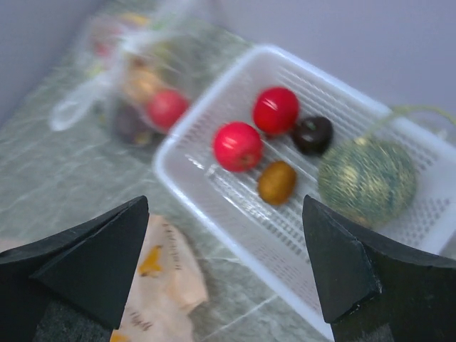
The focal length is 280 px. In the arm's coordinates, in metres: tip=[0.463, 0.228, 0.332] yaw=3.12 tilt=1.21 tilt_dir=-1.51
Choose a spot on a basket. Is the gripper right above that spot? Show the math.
Basket: at (261, 233)
Spot straight below the gripper: (275, 243)
Gap right in the image ≈ -0.020 m
Gap up in the image ≈ 0.017 m
Image right, in the arm's axes = (cos(yaw), sin(yaw)) = (cos(3.12), sin(3.12)) = (-1.000, 0.022)
Image up, in the arm's axes = (-sin(yaw), cos(yaw)) = (-0.022, -1.000)
Move = gap right * image right + gap up * image up = -0.020 * (-1.000, 0.022) + 0.017 * (-0.022, -1.000) = (0.020, -0.017) m
New position = tip + move = (0.463, 0.228) + (0.020, -0.017) = (0.483, 0.211) m
Distance to move = sqrt(0.020^2 + (-0.017)^2) = 0.026 m
Lined up (within 0.02 m)? 0.026 >= 0.02, so no
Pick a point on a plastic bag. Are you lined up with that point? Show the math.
Plastic bag: at (133, 57)
Spot straight below the gripper: (275, 243)
Gap right in the image ≈ -0.206 m
Gap up in the image ≈ 0.288 m
Image right, in the arm's axes = (cos(yaw), sin(yaw)) = (cos(3.12), sin(3.12)) = (-1.000, 0.022)
Image up, in the arm's axes = (-sin(yaw), cos(yaw)) = (-0.022, -1.000)
Move = gap right * image right + gap up * image up = -0.206 * (-1.000, 0.022) + 0.288 * (-0.022, -1.000) = (0.200, -0.293) m
New position = tip + move = (0.463, 0.228) + (0.200, -0.293) = (0.663, -0.065) m
Distance to move = sqrt(0.200^2 + (-0.293)^2) = 0.355 m
Lined up (within 0.02 m)? 0.355 >= 0.02, so no
